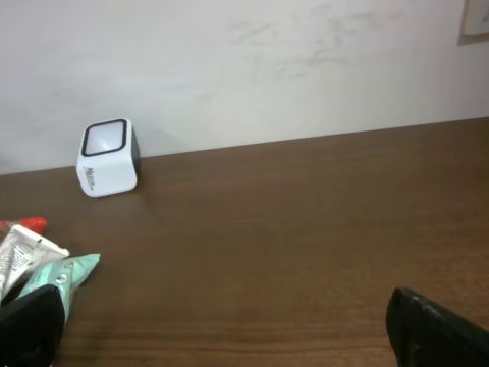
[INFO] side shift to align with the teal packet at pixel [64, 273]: left 6.2 inches
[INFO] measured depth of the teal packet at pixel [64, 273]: 12.7 inches
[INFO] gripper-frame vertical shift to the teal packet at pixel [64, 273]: down 5.7 inches
